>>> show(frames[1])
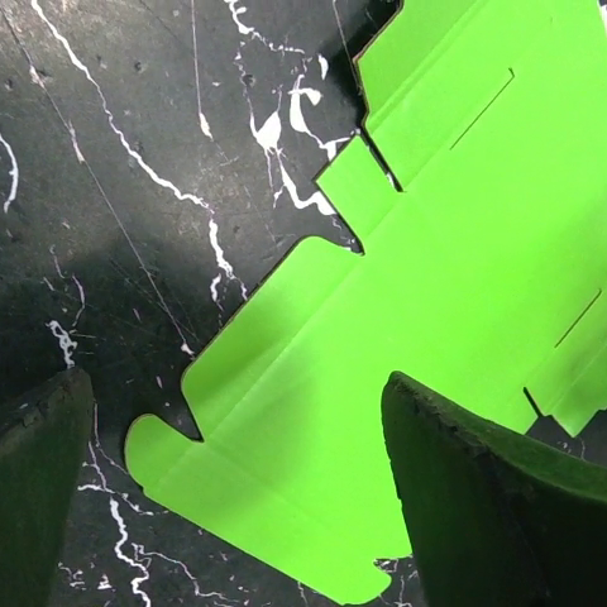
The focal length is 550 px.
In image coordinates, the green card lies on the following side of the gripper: right.
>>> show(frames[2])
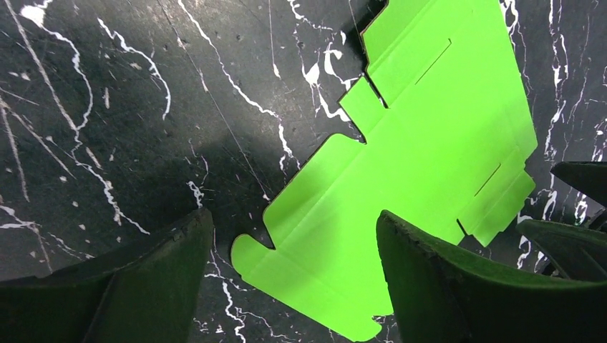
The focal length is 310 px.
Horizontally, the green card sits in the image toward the right.
